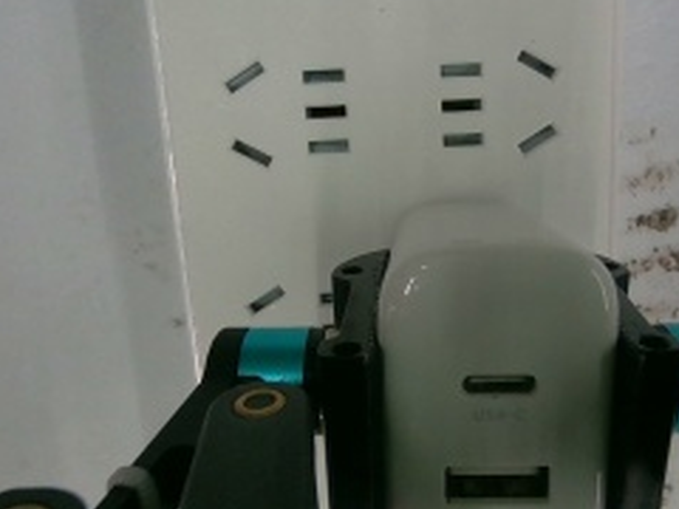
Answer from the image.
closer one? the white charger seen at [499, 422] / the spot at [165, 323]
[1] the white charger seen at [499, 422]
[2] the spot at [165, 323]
[1] the white charger seen at [499, 422]
